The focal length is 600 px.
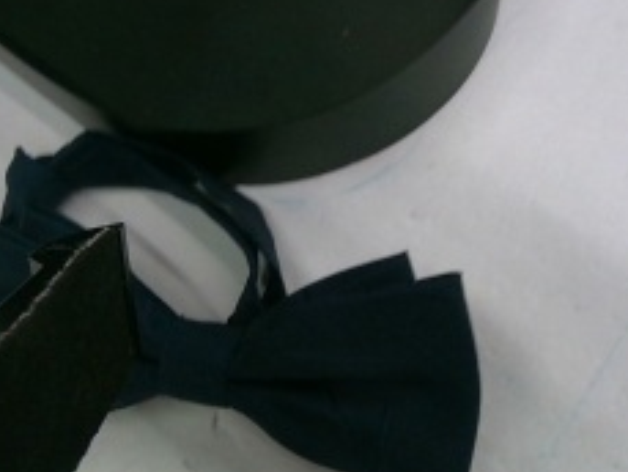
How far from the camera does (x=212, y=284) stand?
0.163m

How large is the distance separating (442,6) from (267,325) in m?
0.122

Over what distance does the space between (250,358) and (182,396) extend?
0.018m

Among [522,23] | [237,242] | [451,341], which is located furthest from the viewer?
[522,23]

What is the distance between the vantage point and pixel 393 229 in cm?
16.3

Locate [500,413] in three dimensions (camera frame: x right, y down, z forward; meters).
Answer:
(0.044, 0.042, 0.140)

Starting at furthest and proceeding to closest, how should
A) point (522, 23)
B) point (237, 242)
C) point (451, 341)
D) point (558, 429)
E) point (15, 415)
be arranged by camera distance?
point (522, 23) > point (237, 242) > point (558, 429) > point (451, 341) > point (15, 415)

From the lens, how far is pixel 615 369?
0.461 ft

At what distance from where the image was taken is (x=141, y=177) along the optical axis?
0.562ft

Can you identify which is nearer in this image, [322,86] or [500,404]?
[500,404]

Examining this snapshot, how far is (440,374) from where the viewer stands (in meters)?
0.119

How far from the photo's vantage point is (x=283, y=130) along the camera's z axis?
0.481 feet

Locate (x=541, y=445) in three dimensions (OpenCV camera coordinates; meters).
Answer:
(0.052, 0.048, 0.136)

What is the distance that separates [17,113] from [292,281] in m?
0.111

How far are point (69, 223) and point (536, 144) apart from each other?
13.5cm

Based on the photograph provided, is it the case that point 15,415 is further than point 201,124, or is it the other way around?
point 201,124

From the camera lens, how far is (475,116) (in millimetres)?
174

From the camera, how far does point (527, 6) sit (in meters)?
0.187

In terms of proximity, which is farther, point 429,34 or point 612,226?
point 429,34

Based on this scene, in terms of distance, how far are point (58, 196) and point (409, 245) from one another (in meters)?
0.104

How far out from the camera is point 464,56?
0.164 meters

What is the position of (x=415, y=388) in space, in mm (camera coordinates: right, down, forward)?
(21, 32, 124)

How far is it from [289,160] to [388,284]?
0.180ft
